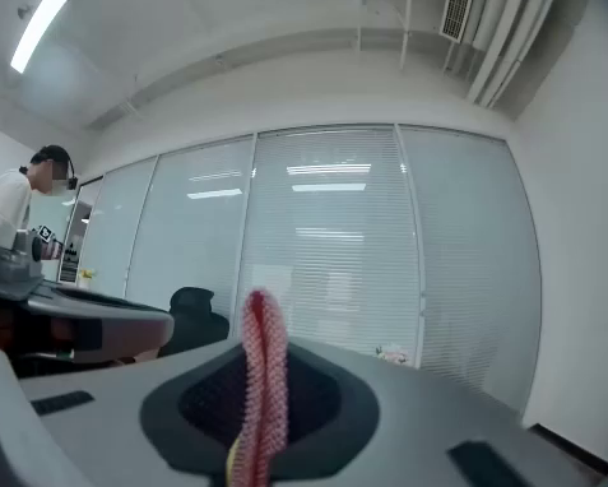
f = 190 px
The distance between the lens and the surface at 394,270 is 1081 millimetres.
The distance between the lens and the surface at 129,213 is 1391 millimetres.
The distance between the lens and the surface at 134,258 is 1274 millimetres.
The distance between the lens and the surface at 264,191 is 1277 millimetres.
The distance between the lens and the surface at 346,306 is 1070 millimetres.
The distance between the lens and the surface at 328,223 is 1185 millimetres.
